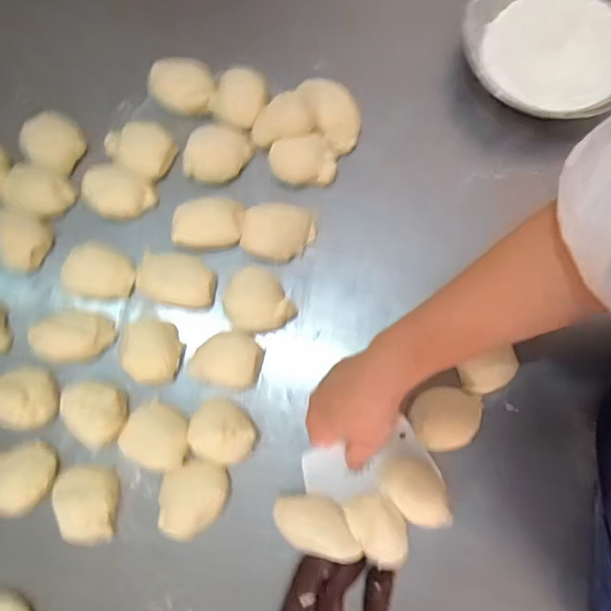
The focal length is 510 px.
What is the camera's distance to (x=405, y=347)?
1.285 ft

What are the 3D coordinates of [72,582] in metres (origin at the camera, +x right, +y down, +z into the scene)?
(-0.228, 0.270, 0.498)

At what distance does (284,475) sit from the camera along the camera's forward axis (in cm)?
50.9

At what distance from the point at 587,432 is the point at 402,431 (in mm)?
200

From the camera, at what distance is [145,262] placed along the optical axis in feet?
1.644

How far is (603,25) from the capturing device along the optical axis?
21.18 inches

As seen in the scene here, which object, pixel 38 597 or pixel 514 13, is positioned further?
pixel 514 13

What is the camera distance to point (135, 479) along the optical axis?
20.07 inches

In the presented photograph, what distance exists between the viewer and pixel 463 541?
50.6 cm

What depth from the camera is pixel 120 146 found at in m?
0.552

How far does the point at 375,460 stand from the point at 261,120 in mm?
368

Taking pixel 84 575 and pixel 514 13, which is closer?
pixel 84 575

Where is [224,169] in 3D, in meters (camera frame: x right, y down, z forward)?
(-0.090, -0.151, 0.565)

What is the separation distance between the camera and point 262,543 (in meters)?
0.495

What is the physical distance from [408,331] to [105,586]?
0.387 m

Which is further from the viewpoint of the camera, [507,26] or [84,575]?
[507,26]

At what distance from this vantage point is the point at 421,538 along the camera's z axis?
50.8 cm

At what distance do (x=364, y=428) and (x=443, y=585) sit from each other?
20.1 cm

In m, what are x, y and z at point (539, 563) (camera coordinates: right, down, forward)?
(0.227, 0.249, 0.492)

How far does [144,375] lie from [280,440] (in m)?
0.151

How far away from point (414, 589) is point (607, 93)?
20.92 inches
